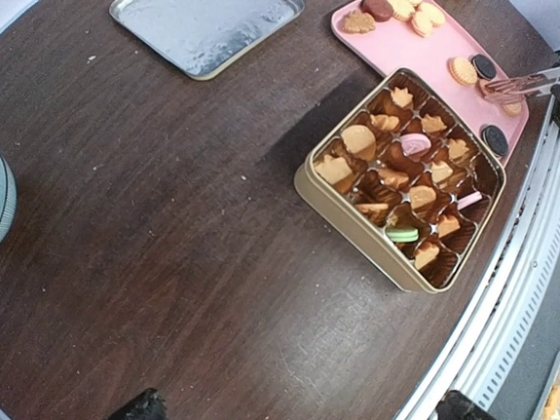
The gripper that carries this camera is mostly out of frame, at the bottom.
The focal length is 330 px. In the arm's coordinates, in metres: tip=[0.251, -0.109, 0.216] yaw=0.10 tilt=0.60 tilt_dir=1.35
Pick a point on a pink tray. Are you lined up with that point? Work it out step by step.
Pink tray: at (391, 48)
Going straight down, the gripper lands at: (253, 331)
Offset right in the picture: about 0.164 m
Offset up in the picture: about 0.350 m
Picture right, in the arm's axes = (cos(yaw), sin(yaw)) = (cos(0.10), sin(0.10)) = (0.995, 0.100)
Picture up, in the arm's axes = (-sin(yaw), cos(yaw)) = (-0.100, 0.995)
Move = offset right * picture right + offset up * picture up = 0.164 * (0.995, 0.100) + 0.350 * (-0.100, 0.995) = (0.128, 0.365) m
Target = tip + move = (0.251, -0.109) + (0.128, 0.365) = (0.379, 0.256) m
Length of the move = sqrt(0.128^2 + 0.365^2) = 0.387 m
Lined up (within 0.02 m)? 0.387 >= 0.02, so no
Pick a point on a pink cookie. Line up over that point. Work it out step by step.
Pink cookie: at (414, 143)
Going straight down, the gripper lands at: (253, 331)
Offset right in the picture: about 0.153 m
Offset up in the picture: about 0.187 m
Picture right, in the arm's axes = (cos(yaw), sin(yaw)) = (cos(0.10), sin(0.10)) = (0.995, 0.100)
Picture up, in the arm's axes = (-sin(yaw), cos(yaw)) = (-0.100, 0.995)
Move = offset right * picture right + offset up * picture up = 0.153 * (0.995, 0.100) + 0.187 * (-0.100, 0.995) = (0.134, 0.201) m
Target = tip + move = (0.251, -0.109) + (0.134, 0.201) = (0.385, 0.092) m
Length of the move = sqrt(0.134^2 + 0.201^2) = 0.242 m
Lined up before moving (within 0.02 m)? 0.242 >= 0.02, so no
